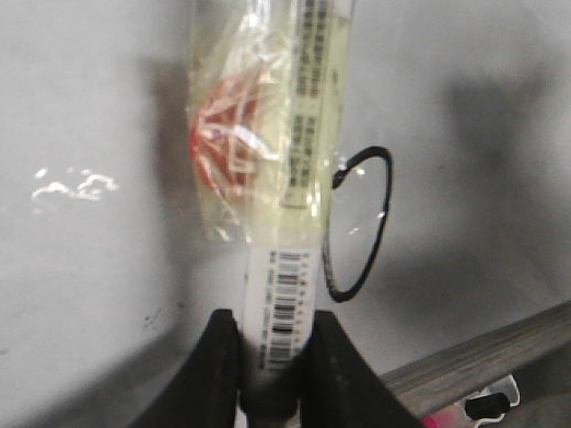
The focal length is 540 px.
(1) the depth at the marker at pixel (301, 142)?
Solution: 9.0 centimeters
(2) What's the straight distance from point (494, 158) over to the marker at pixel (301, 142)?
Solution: 14.2 centimeters
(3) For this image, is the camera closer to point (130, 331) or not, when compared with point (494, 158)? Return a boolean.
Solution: true
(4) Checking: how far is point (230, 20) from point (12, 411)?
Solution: 8.5 centimeters
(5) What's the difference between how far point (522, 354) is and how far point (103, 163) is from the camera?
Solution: 14.1 centimeters
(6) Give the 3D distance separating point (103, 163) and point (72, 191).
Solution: 0.8 centimeters
